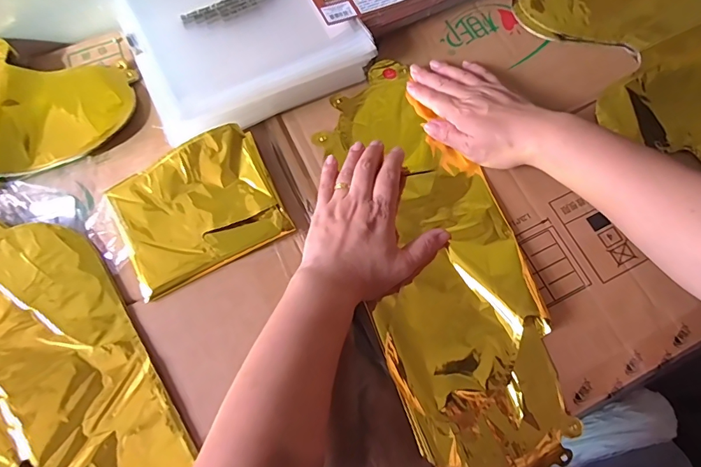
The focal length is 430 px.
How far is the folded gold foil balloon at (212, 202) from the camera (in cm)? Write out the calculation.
Opposite edges: (124, 244), (268, 173)
Actual size: about 14.7 cm
Size in the image = sqrt((268 - 124)^2 + (244 - 173)^2) = 161 px
Depth = focal length * actual size / size in the image = 430 * 14.7 / 161 = 39.3 cm
